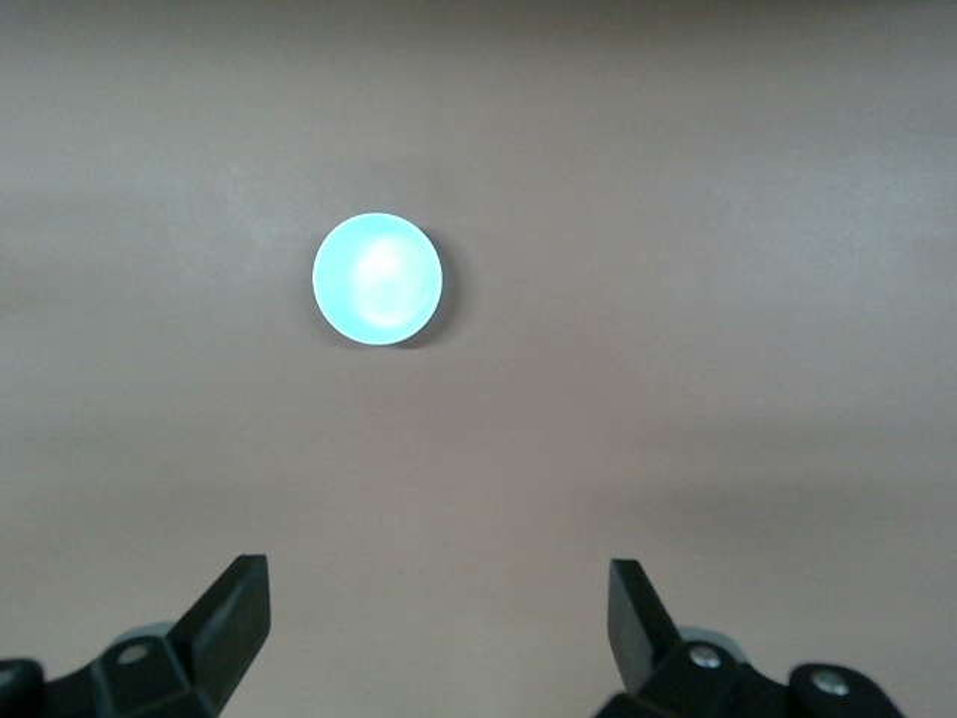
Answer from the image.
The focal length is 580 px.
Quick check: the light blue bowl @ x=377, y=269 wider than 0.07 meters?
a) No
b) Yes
b
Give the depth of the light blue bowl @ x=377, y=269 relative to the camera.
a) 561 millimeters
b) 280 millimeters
a
